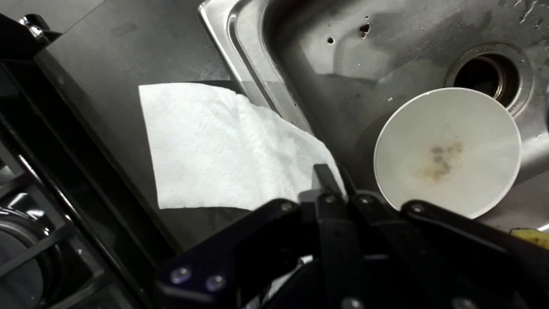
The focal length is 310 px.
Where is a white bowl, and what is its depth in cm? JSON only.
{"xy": [447, 155], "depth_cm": 43.5}
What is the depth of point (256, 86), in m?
0.334
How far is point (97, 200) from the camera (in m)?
0.341
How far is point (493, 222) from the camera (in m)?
0.395
